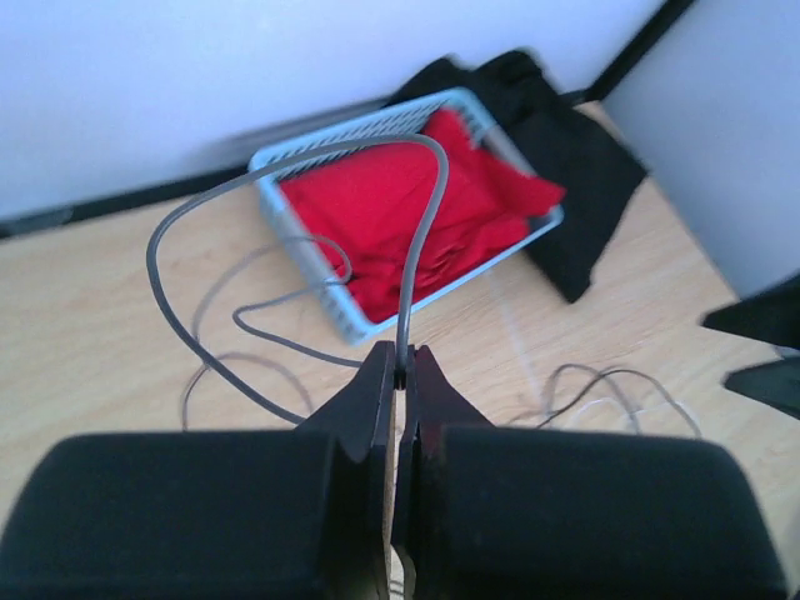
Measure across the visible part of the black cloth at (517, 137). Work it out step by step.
Real size ≈ 33.8 cm
Edge pixels: (445, 57), (609, 239)
Size in pixels = √((609 − 445)² + (239 − 57)²) = 245 px
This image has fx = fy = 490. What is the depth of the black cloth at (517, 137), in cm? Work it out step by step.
Depth = focal length × real size / size in pixels = 490 × 33.8 / 245 = 67.6 cm
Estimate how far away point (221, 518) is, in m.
0.03
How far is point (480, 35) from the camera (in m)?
0.59
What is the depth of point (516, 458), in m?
0.03
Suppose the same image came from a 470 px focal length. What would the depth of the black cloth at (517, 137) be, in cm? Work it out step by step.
Depth = focal length × real size / size in pixels = 470 × 33.8 / 245 = 64.8 cm
